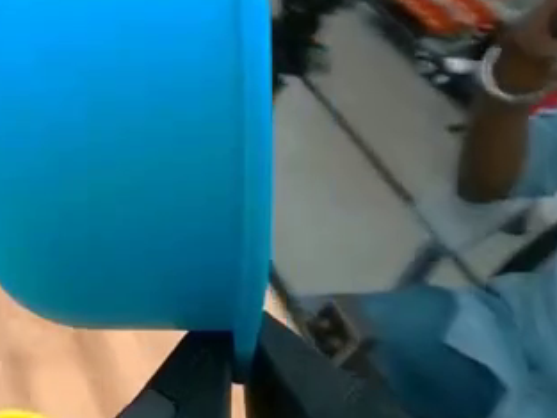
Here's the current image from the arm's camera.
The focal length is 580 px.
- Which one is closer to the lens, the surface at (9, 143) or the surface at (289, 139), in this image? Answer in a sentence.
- Depth-wise, of the surface at (9, 143) and the surface at (289, 139), the nearer is the surface at (9, 143).
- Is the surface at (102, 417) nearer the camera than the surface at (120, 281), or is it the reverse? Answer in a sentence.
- Checking the surface at (102, 417) against the surface at (120, 281), the one with less depth is the surface at (120, 281).
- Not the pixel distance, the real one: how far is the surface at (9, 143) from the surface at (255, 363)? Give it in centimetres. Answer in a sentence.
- The actual distance between the surface at (9, 143) and the surface at (255, 363) is close to 4.9 cm.
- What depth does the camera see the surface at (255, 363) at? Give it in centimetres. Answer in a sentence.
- The z-distance from the camera to the surface at (255, 363) is 8.8 cm.
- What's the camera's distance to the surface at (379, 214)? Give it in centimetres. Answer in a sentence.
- Looking through the camera, the surface at (379, 214) is about 221.5 cm away.
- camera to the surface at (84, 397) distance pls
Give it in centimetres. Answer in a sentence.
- The z-distance from the camera to the surface at (84, 397) is 34.8 cm.
